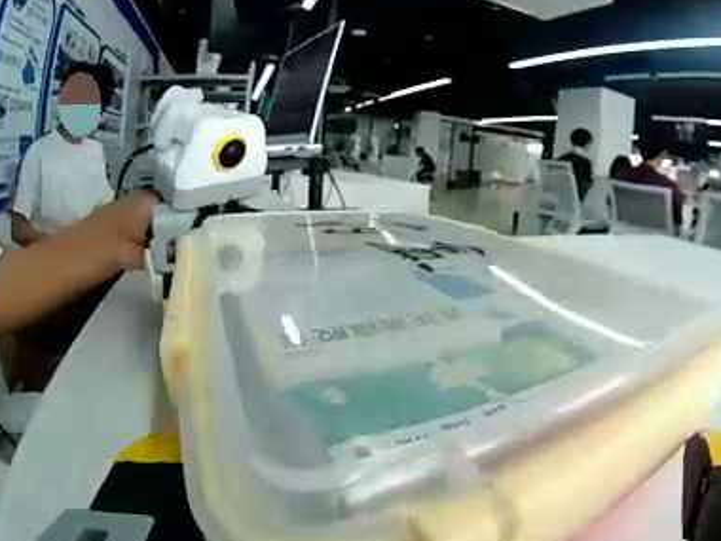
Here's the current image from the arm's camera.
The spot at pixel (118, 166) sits 141.5 inches from the camera.
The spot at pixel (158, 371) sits 9.0 inches from the camera.
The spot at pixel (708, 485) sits 2.2 inches from the camera.
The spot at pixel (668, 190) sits 69.0 inches from the camera.
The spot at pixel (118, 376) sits 8.5 inches from the camera.
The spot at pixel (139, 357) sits 9.5 inches from the camera.
